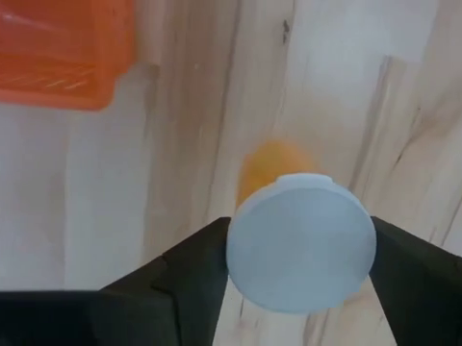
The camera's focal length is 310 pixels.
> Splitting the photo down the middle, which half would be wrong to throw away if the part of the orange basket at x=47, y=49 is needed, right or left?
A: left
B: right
A
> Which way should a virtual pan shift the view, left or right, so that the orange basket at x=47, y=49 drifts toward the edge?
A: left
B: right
B
